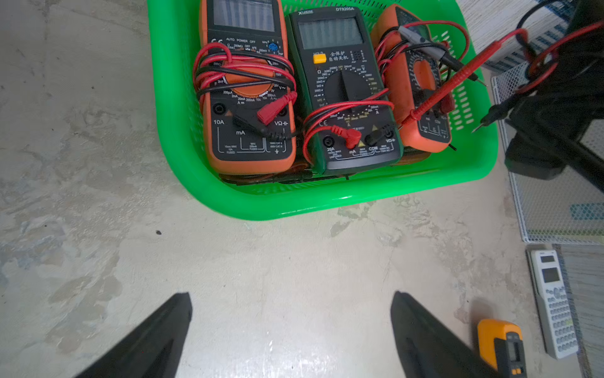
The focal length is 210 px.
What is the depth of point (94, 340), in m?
0.17
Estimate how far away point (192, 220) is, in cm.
21.4
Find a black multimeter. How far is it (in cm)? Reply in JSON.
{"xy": [328, 36], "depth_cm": 20.7}
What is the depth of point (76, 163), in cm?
19.0
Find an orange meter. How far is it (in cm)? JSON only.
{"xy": [242, 24], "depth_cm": 18.7}
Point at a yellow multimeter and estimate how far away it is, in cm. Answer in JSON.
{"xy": [500, 335], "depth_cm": 28.7}
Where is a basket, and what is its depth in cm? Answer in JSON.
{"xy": [267, 201], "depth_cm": 15.0}
